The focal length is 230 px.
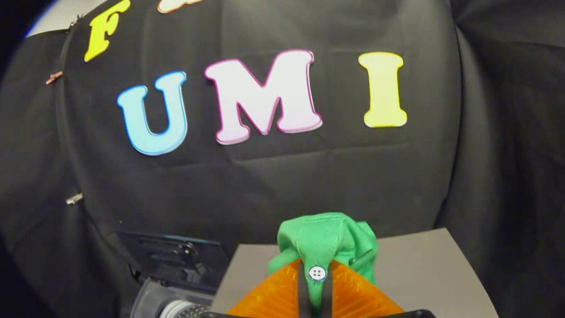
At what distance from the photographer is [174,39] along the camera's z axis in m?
0.668

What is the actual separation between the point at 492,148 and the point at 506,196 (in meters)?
0.209

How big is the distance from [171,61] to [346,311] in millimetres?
908

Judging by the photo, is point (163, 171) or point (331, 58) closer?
point (331, 58)

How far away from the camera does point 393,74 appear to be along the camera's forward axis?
66.5 cm

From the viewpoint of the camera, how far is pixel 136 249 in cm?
46.3

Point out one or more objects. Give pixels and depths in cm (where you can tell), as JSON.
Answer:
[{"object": "grey table", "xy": [436, 282], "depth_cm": 20.9}, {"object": "small washing machine", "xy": [174, 309]}, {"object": "green garment", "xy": [322, 241]}]

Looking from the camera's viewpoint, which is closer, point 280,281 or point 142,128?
point 280,281

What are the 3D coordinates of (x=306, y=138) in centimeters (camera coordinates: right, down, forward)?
(8.1, -7.8, 75.6)

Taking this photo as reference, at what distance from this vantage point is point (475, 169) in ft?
1.997

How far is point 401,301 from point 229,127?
28.57 inches

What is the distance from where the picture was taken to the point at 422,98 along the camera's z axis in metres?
0.671

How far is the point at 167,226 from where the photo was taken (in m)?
0.890

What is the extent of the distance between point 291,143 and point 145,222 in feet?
2.652

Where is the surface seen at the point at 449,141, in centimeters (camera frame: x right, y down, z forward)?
(62.8, -8.7, 68.6)

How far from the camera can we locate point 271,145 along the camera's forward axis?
769 millimetres

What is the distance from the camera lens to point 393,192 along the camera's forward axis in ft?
2.569

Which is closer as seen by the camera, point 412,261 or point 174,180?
point 412,261
